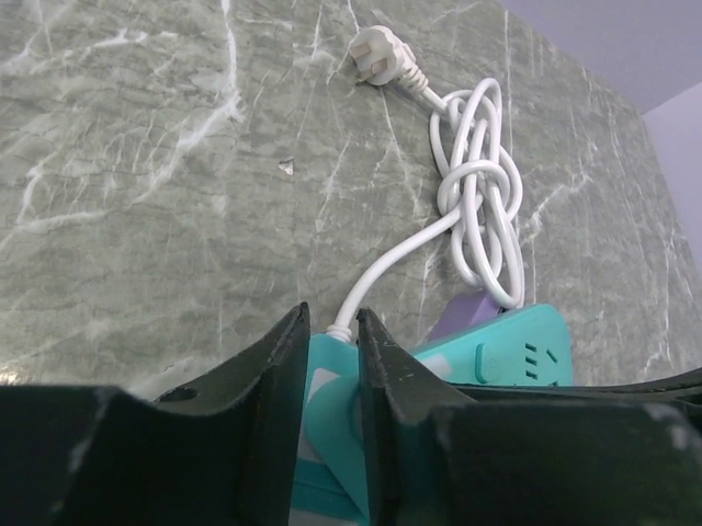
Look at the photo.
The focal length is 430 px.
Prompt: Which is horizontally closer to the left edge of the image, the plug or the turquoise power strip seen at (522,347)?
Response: the plug

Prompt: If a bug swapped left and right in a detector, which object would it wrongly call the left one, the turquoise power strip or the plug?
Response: the turquoise power strip

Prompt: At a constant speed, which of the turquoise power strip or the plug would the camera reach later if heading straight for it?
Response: the plug

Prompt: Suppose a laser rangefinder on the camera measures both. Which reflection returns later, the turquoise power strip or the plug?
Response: the plug

